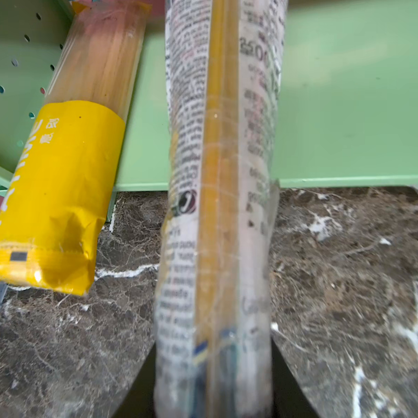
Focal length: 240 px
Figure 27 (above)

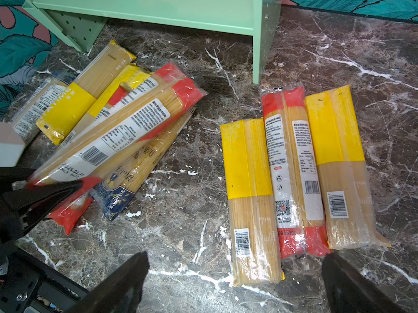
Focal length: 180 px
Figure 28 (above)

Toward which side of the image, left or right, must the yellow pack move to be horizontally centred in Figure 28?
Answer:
Left
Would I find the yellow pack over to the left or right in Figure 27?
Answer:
Left
